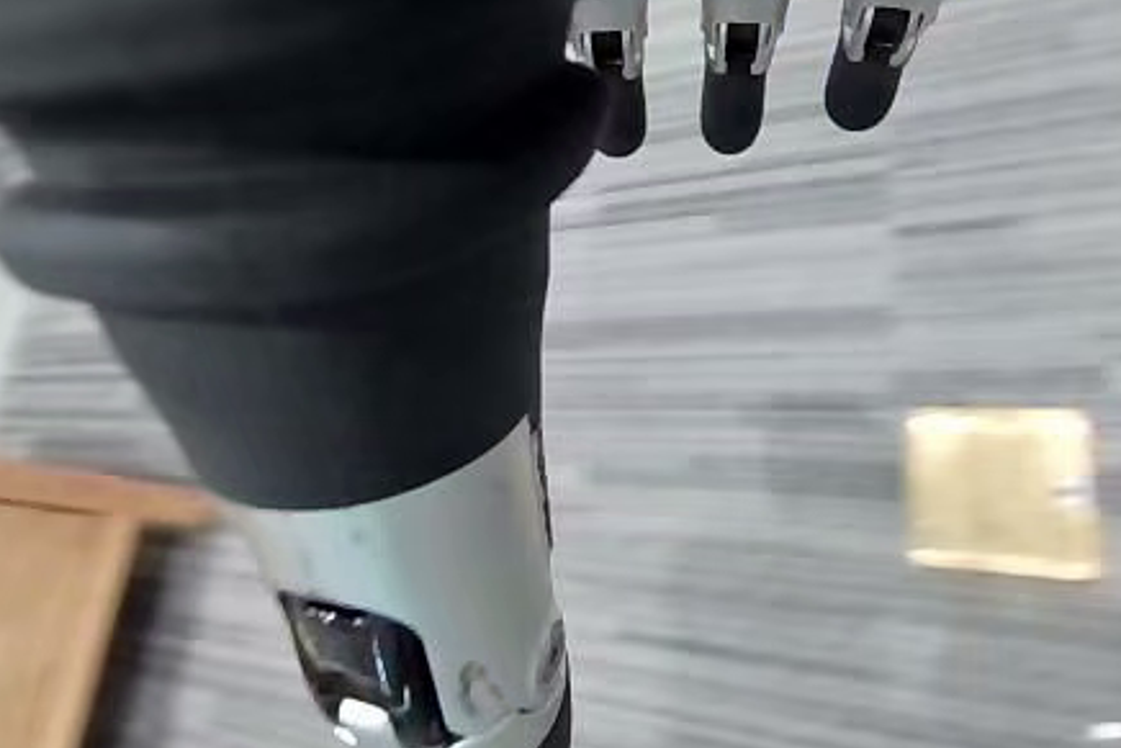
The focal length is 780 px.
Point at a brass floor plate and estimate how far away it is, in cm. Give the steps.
Position in the image: (1001, 476)
Edge pixels: (1004, 409), (1004, 571)
Apparent size = 571 - 409 = 162 px
Actual size: about 10.8 cm
Depth = focal length * actual size / apparent size = 780 * 10.8 / 162 = 52.0 cm
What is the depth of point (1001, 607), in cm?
50.3
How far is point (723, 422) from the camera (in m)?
0.62
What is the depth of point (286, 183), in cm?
5.0
